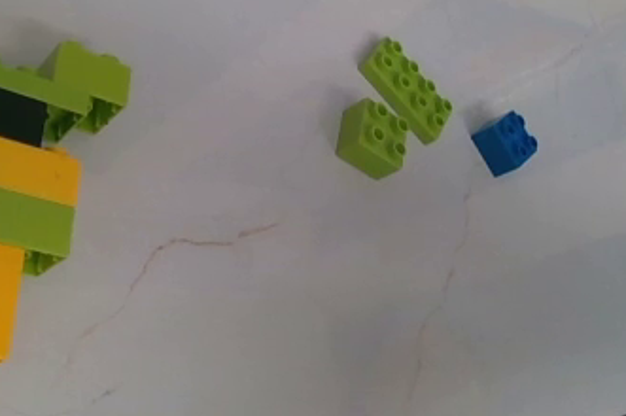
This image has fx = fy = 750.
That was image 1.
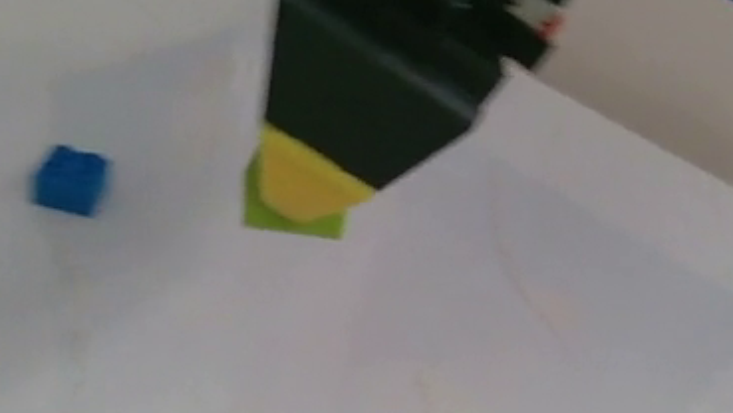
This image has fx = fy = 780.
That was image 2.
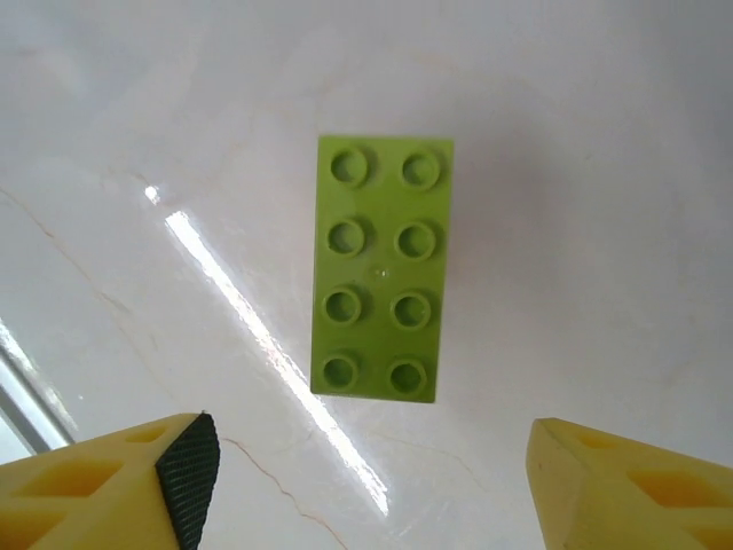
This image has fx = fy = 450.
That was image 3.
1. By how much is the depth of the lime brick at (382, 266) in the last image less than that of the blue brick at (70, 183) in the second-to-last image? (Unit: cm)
30.2
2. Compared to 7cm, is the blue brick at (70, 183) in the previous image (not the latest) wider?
Nope
